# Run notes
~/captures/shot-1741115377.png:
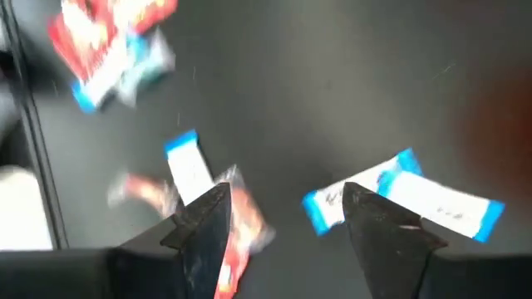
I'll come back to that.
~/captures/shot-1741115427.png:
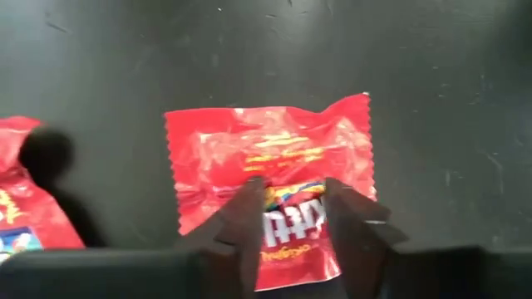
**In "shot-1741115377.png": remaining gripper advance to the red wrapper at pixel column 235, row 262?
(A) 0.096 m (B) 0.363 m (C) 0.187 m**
A

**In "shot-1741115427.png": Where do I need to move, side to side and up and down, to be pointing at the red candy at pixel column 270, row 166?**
0.009 m left, 0.017 m up.

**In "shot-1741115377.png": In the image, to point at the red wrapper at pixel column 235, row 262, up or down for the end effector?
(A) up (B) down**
B

